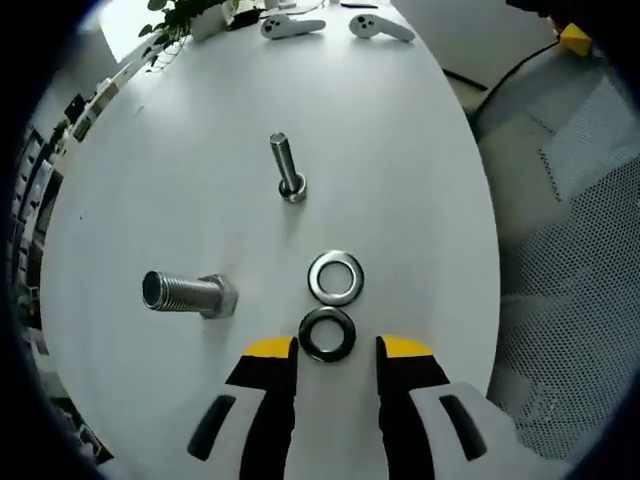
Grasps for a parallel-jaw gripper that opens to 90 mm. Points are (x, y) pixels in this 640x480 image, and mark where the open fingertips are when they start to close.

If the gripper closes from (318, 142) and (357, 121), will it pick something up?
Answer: No

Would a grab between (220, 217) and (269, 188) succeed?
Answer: No

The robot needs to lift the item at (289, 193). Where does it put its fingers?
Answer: [[257, 186], [317, 157]]

